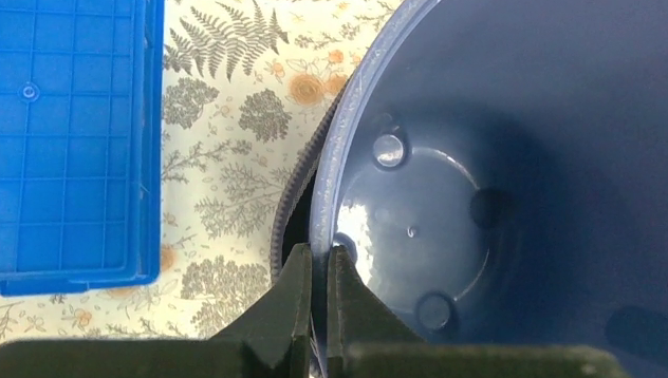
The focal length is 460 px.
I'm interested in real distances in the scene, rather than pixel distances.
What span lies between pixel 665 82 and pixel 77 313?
1.669 feet

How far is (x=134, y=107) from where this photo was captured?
1.356ft

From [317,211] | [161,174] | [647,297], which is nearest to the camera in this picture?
[317,211]

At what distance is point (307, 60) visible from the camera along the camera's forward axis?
545mm

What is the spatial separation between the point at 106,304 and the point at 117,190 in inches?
5.26

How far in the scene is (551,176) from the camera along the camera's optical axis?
0.302 metres

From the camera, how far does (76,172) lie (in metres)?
0.392

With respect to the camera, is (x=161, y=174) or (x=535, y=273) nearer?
(x=535, y=273)

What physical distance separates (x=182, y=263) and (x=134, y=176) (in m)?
0.116

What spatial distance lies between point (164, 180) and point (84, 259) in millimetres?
130

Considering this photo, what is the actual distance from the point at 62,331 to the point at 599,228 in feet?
1.559

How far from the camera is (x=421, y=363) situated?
1.29 inches

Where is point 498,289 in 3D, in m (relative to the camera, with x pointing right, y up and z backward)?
(0.113, -0.070, -0.312)

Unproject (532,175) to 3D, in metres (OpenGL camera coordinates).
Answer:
(0.136, 0.009, -0.311)

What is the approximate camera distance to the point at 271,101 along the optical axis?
52.6 cm

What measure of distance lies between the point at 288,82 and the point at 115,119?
0.660 feet

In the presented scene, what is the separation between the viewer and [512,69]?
0.265 m

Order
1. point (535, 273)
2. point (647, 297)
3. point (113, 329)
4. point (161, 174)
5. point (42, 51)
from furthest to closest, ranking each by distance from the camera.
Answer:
point (161, 174) → point (113, 329) → point (42, 51) → point (535, 273) → point (647, 297)

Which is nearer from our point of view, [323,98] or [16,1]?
[16,1]

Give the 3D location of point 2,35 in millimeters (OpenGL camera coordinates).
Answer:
(-296, 138, -402)

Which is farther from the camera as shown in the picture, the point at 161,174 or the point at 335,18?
the point at 335,18

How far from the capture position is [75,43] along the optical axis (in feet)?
1.355

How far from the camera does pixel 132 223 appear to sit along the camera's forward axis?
393mm
